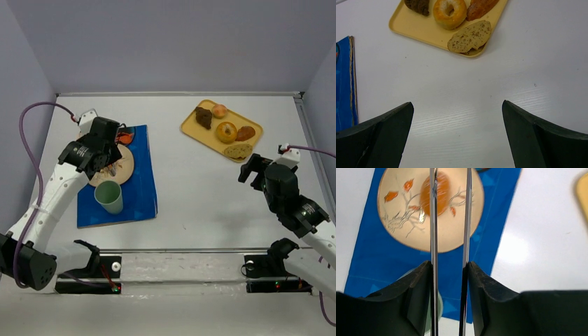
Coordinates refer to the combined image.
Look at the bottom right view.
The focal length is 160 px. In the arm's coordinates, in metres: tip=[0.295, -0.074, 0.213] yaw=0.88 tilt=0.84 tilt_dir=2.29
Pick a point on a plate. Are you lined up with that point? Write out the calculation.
Plate: pixel (406, 231)
Going straight down, the gripper lands at: (437, 249)
Gap right in the picture ≈ -0.061 m
Gap up in the picture ≈ 0.036 m
Picture right, in the arm's axes = (cos(yaw), sin(yaw)) = (cos(0.88), sin(0.88)) = (0.637, 0.771)
Picture up, in the arm's axes = (-sin(yaw), cos(yaw)) = (-0.771, 0.637)
Move = gap right * picture right + gap up * picture up = -0.061 * (0.637, 0.771) + 0.036 * (-0.771, 0.637) = (-0.067, -0.024) m
New position = tip + move = (0.295, -0.074) + (-0.067, -0.024) = (0.228, -0.098) m
Distance to move = sqrt((-0.067)^2 + (-0.024)^2) = 0.071 m
Lined up (within 0.02 m)? 0.071 >= 0.02, so no
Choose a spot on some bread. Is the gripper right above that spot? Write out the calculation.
Bread: pixel (443, 191)
Going straight down, the gripper lands at: (437, 249)
Gap right in the picture ≈ 0.014 m
Gap up in the picture ≈ 0.114 m
Picture right, in the arm's axes = (cos(yaw), sin(yaw)) = (cos(0.88), sin(0.88)) = (0.637, 0.771)
Picture up, in the arm's axes = (-sin(yaw), cos(yaw)) = (-0.771, 0.637)
Move = gap right * picture right + gap up * picture up = 0.014 * (0.637, 0.771) + 0.114 * (-0.771, 0.637) = (-0.079, 0.083) m
New position = tip + move = (0.295, -0.074) + (-0.079, 0.083) = (0.216, 0.009) m
Distance to move = sqrt((-0.079)^2 + 0.083^2) = 0.115 m
Lined up (within 0.02 m)? 0.115 >= 0.02, so no
